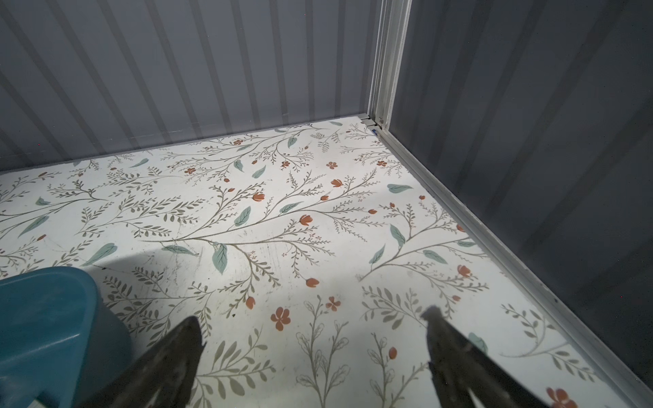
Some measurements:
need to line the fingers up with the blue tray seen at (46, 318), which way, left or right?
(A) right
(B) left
B
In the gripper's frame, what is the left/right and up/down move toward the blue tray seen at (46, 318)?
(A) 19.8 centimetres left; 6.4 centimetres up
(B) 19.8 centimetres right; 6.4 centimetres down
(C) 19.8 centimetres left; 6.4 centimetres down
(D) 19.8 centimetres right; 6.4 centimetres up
C
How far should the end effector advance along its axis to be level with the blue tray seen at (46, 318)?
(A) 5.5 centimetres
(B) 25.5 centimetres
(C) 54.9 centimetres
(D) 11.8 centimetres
A
